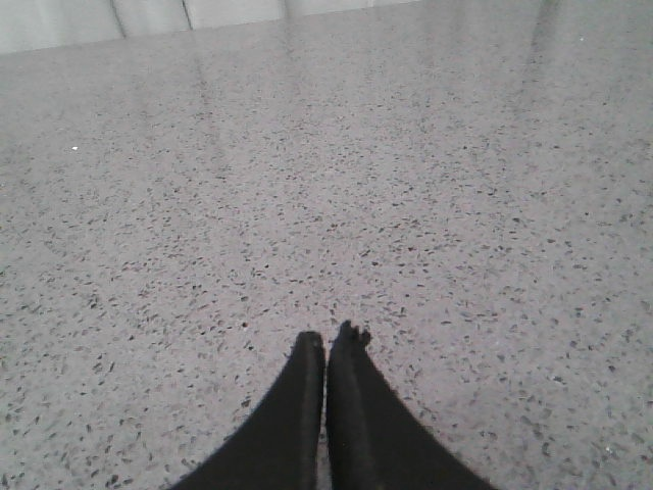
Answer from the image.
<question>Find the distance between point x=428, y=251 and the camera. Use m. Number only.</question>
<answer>0.209</answer>
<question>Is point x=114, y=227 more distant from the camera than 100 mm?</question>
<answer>yes</answer>
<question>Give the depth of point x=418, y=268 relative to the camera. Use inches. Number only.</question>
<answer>7.9</answer>
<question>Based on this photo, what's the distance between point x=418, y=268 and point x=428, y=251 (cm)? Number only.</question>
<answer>1.2</answer>
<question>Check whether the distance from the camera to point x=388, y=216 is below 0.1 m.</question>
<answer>no</answer>
